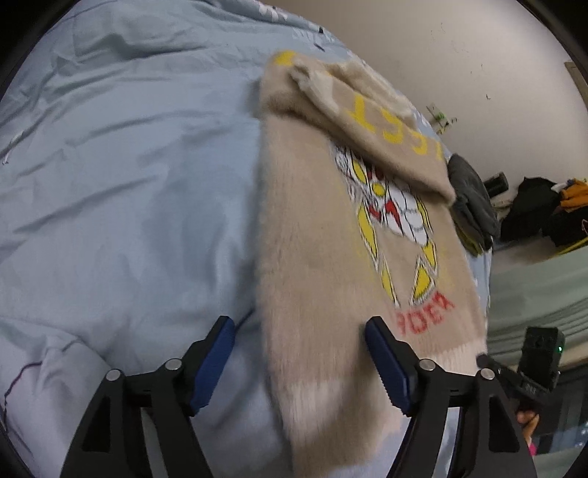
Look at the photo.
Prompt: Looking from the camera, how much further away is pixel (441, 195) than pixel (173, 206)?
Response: 13 centimetres

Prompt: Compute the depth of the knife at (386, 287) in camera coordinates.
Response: I can't see the knife here.

